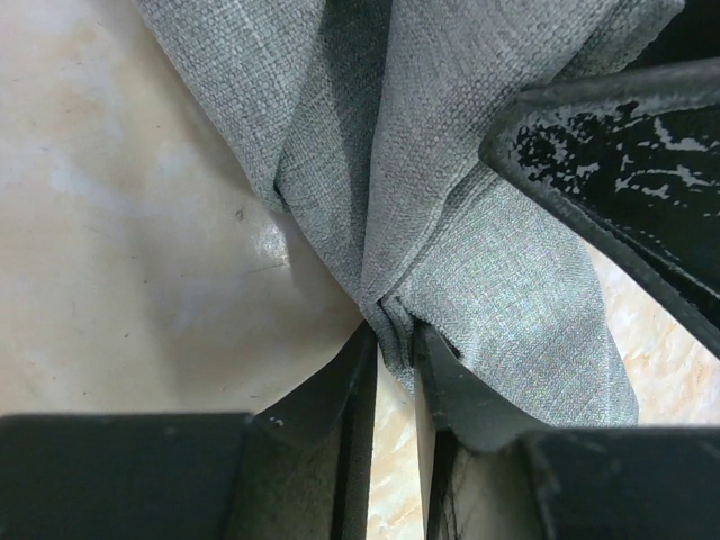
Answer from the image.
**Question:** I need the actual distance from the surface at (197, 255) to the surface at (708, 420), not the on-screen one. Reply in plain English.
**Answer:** That's roughly 16.6 in.

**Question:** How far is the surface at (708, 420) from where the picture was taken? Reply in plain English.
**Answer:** The depth is 14.5 in.

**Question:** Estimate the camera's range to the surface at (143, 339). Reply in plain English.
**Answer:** Estimated at 4.6 in.

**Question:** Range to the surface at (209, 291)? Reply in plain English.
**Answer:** Around 4.9 in.

